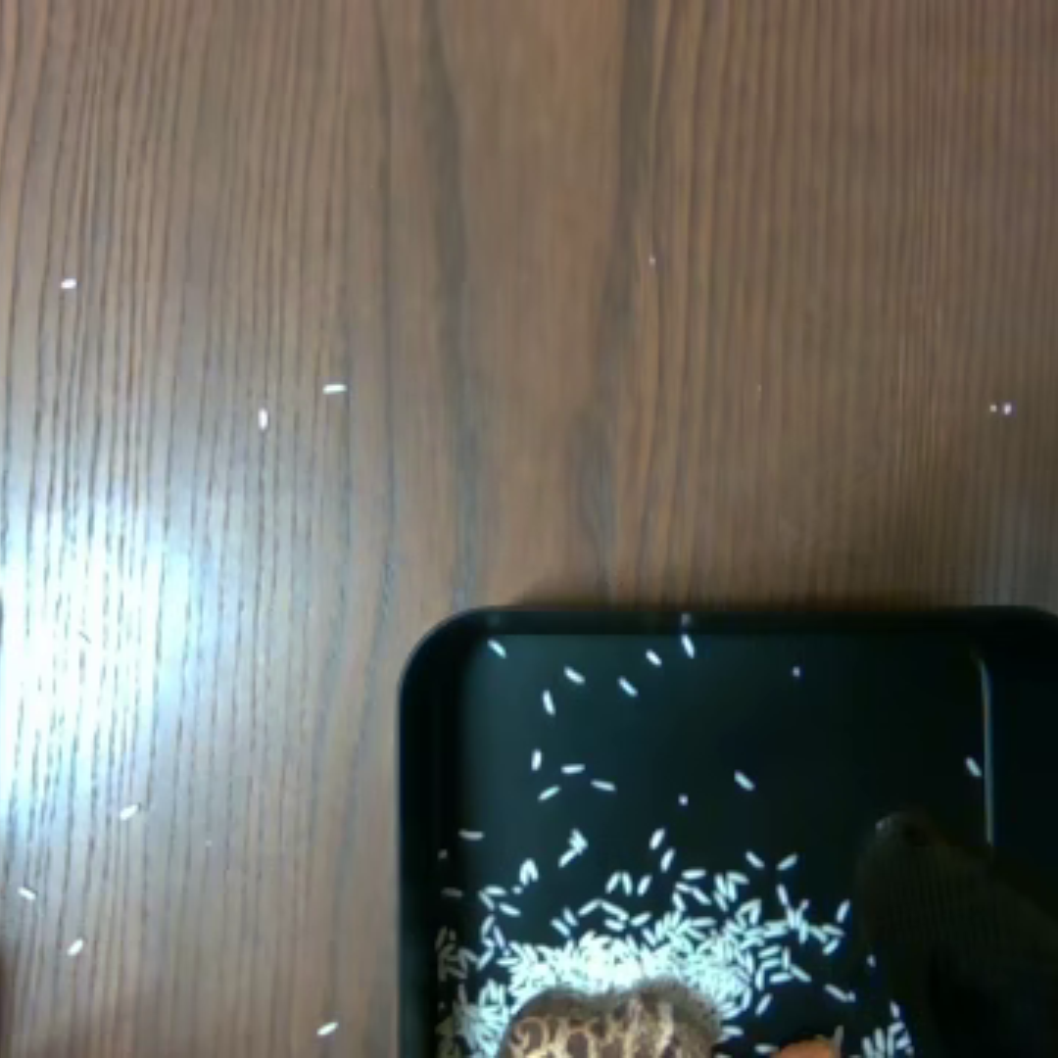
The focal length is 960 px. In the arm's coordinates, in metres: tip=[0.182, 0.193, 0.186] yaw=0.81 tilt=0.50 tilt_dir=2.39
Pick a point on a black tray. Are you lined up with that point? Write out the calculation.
Black tray: at (853, 706)
Going straight down, the gripper lands at: (411, 682)
Gap right in the image ≈ 0.133 m
Gap up in the image ≈ -0.009 m
Image right, in the arm's axes = (cos(yaw), sin(yaw)) = (cos(0.81), sin(0.81)) = (0.689, 0.724)
Image up, in the arm's axes = (-sin(yaw), cos(yaw)) = (-0.724, 0.689)
Move = gap right × image right + gap up × image up = 0.133 × (0.689, 0.724) + (-0.009) × (-0.724, 0.689) = (0.098, 0.090) m
New position = tip + move = (0.182, 0.193) + (0.098, 0.090) = (0.280, 0.283) m
Length of the move = √(0.098² + 0.090²) = 0.133 m
Lined up (within 0.02 m)? 0.133 ≥ 0.02, so no
